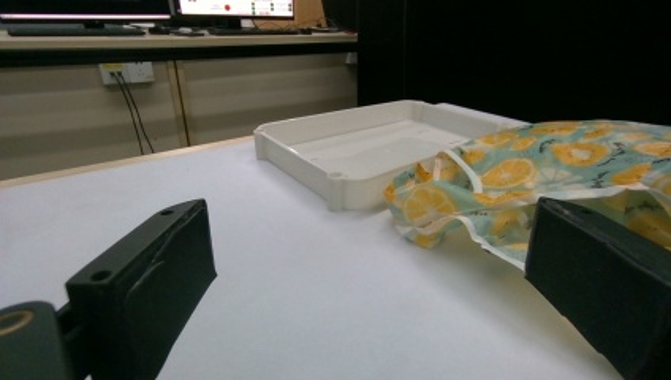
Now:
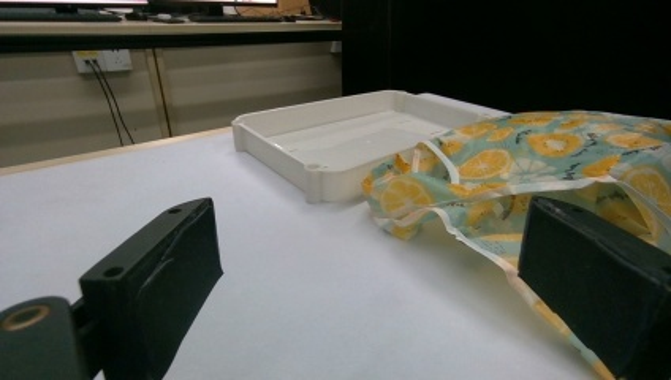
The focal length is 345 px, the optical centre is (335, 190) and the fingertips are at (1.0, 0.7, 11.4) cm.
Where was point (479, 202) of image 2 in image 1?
[504, 210]
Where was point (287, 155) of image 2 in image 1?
[308, 164]
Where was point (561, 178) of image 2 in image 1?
[588, 186]
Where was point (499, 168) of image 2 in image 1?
[523, 177]
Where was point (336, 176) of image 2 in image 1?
[358, 184]
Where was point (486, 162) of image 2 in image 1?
[509, 171]
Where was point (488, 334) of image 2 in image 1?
[516, 344]
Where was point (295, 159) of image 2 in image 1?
[317, 167]
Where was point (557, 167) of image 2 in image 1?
[584, 175]
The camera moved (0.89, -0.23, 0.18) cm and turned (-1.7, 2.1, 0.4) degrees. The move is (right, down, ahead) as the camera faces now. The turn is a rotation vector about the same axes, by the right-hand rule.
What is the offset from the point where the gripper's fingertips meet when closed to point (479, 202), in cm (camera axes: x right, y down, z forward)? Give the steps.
In image 1: (504, 210)
Lens distortion: small
With the camera's turn undone = (504, 210) rotated by (1.7, -2.1, -0.4) degrees = (488, 198)
Shift in x = 488 - 479 = 9 px, too small to triangulate
Depth ~ 25.5 cm
Right of the camera = (x - centre x) * depth / focal length = (479 - 335) * 25.5 / 345 = 10.6 cm
Down from the camera = (y - centre y) * depth / focal length = (202 - 190) * 25.5 / 345 = 0.9 cm
From the fingertips = (right, down, depth) - fingertips = (10.6, 0.9, 25.5) - (1.0, 0.7, 11.4) = (9.6, 0.2, 14.1) cm
Is that point where the fingertips would close? no
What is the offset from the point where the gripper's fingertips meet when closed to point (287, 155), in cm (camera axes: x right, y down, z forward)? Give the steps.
In image 1: (308, 164)
Lens distortion: small
With the camera's turn undone = (308, 164) rotated by (1.7, -2.1, -0.4) degrees = (295, 154)
Shift in x = 295 - 287 = 8 px, too small to triangulate
Depth ~ 35.6 cm
Right of the camera = (x - centre x) * depth / focal length = (287 - 335) * 35.6 / 345 = -5.0 cm
Down from the camera = (y - centre y) * depth / focal length = (155 - 190) * 35.6 / 345 = -3.6 cm
From the fingertips = (right, down, depth) - fingertips = (-5.0, -3.6, 35.6) - (1.0, 0.7, 11.4) = (-6.0, -4.3, 24.2) cm
Is that point where the fingertips would close? no
